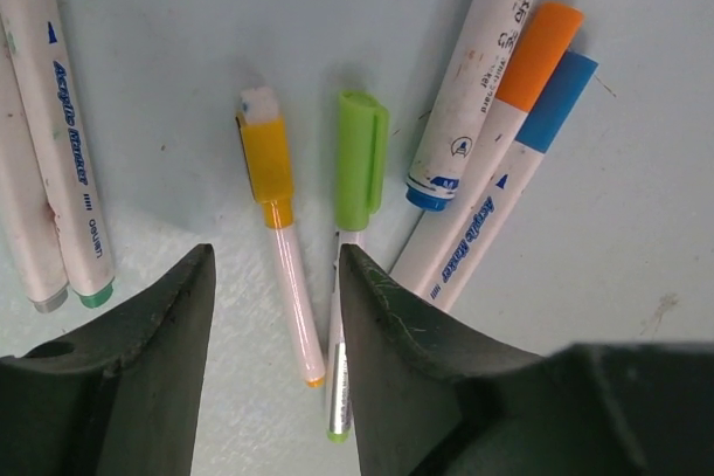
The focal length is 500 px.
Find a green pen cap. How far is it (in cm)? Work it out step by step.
Position in the image: (361, 151)
Edges: (359, 230), (364, 93)
Size in the image = √((364 − 359)² + (230 − 93)²) = 137 px
Physical size ≈ 4.2 cm
Depth = focal length × physical size ÷ size in the image = 500 × 4.2 ÷ 137 = 15.3 cm
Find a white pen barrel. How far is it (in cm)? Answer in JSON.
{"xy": [289, 266], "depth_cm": 16.6}
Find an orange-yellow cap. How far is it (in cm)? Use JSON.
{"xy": [543, 43], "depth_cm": 14.2}
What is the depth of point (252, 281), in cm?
17.0
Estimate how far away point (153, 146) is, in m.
0.143
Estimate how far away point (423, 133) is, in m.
0.153
